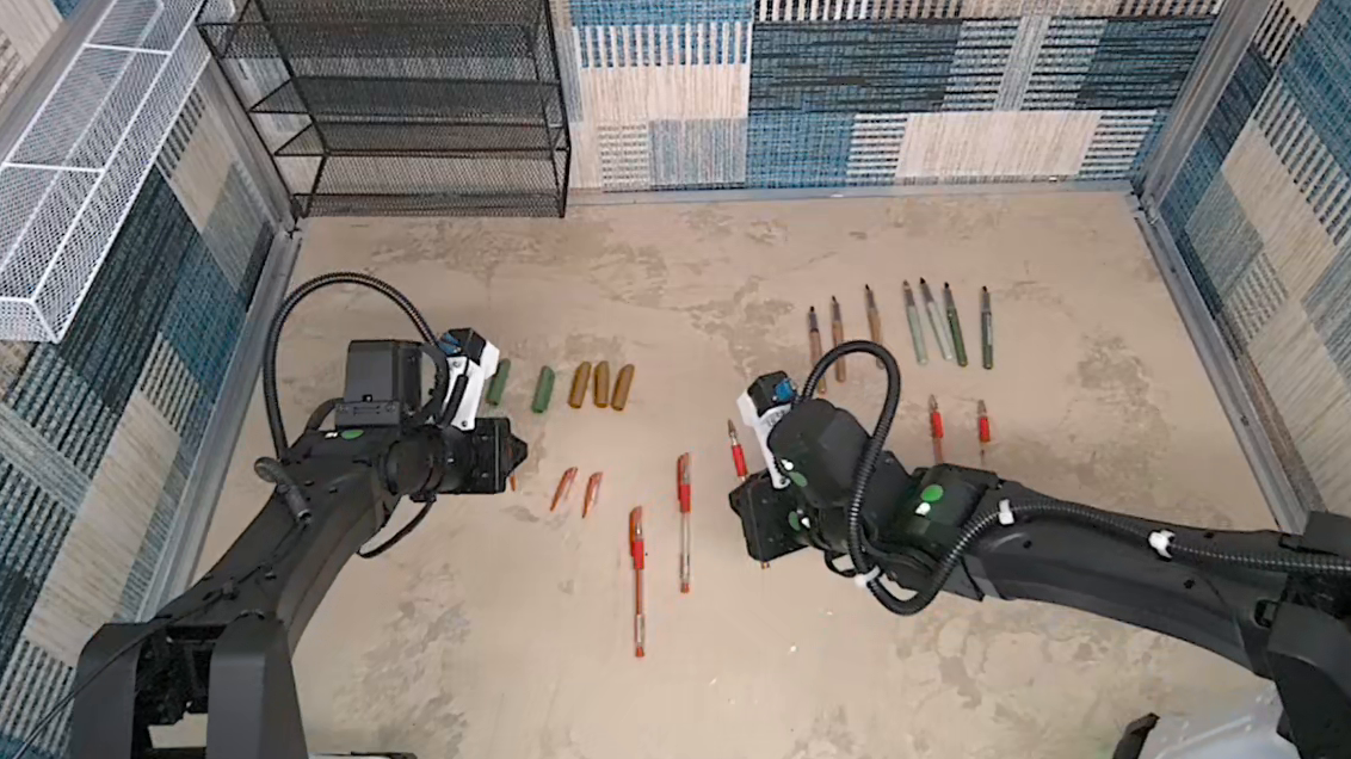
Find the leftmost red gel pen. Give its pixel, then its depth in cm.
(639, 548), 91.0 cm
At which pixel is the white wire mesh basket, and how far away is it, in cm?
(25, 257), 71.9 cm
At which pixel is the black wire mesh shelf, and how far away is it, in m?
(384, 81), 1.112 m
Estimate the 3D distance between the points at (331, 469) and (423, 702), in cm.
33.8
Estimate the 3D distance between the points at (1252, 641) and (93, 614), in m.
0.951
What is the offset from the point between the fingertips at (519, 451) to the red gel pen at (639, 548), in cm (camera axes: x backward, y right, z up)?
-1.3, 11.7, -10.0
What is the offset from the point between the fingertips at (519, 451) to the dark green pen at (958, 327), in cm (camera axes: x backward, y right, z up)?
-18.5, 49.0, 11.4
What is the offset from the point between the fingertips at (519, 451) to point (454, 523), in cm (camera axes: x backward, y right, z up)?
-4.5, -7.6, -8.3
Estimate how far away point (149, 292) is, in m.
0.960
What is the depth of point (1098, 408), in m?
1.012
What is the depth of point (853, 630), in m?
0.865
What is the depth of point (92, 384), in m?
0.864
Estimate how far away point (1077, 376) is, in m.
1.041
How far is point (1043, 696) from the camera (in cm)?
83.4
